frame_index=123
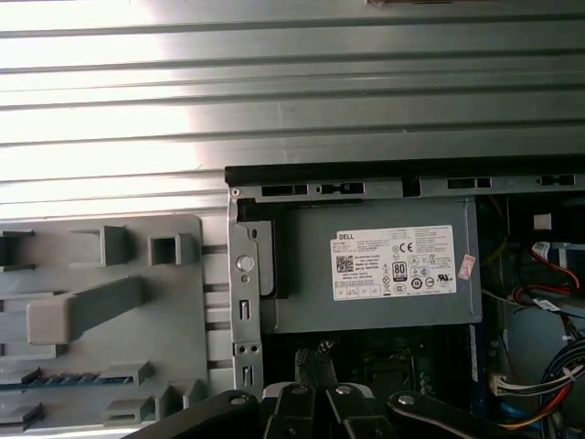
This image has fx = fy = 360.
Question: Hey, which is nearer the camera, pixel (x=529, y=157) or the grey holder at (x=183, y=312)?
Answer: pixel (x=529, y=157)

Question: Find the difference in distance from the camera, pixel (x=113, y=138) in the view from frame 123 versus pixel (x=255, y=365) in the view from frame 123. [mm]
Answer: 173

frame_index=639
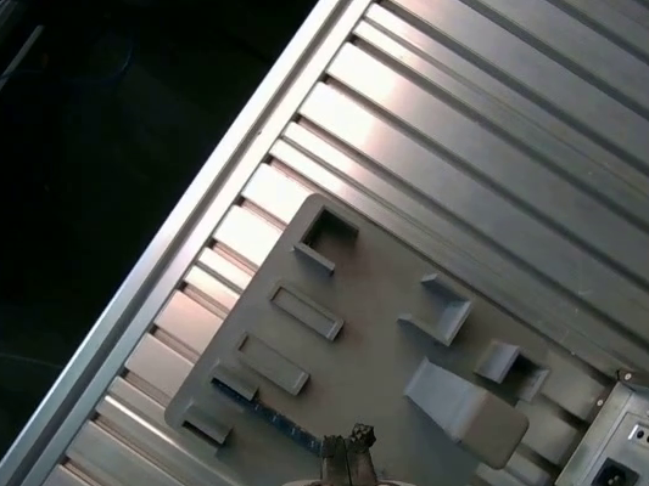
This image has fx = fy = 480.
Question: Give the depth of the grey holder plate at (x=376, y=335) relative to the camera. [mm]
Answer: 358

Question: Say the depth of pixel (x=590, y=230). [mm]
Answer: 376

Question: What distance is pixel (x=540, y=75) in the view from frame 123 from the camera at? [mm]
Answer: 393

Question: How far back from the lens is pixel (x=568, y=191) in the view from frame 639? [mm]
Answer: 379

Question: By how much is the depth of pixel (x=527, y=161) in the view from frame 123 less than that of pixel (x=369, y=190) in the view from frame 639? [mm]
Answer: 160

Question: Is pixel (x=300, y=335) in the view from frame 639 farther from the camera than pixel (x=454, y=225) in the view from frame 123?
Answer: Yes

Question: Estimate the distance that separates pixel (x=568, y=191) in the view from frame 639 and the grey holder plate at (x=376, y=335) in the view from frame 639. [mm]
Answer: 187

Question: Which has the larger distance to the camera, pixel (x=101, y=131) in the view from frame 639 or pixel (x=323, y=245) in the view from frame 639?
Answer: pixel (x=101, y=131) in the view from frame 639

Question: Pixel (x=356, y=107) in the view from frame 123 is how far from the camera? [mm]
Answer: 387

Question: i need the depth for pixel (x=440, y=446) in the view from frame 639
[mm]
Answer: 351

